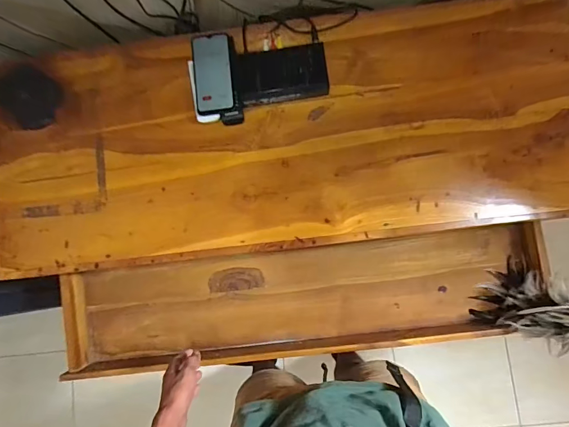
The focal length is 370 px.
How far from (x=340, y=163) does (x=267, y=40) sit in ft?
0.924

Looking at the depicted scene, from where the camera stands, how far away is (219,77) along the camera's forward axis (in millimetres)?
717

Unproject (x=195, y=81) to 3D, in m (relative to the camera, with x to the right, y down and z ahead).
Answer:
(-0.171, -0.255, 0.721)

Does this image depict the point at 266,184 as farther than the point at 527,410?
No

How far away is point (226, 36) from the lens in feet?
2.357

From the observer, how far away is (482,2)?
0.764 metres

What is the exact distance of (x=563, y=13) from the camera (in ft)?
2.404

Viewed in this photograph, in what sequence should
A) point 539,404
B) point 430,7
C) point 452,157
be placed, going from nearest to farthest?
point 452,157 → point 430,7 → point 539,404

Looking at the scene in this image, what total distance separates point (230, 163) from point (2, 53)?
0.597 metres

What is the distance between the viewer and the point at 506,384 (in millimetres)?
1369

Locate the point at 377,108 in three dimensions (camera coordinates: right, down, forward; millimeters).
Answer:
(181, -204, 730)

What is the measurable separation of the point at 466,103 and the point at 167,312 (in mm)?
767

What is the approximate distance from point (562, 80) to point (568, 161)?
155mm

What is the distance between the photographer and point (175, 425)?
534 mm

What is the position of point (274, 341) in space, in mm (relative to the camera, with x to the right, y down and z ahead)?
(-22, 287, 841)

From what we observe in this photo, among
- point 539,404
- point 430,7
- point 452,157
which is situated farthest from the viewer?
point 539,404

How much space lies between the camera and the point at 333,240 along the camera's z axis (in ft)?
2.347

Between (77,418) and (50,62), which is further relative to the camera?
(77,418)

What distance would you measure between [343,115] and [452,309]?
0.482 metres

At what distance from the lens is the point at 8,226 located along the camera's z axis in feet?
2.444

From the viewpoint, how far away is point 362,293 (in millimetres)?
820

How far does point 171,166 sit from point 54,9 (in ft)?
1.202

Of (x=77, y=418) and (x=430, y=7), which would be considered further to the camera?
(x=77, y=418)
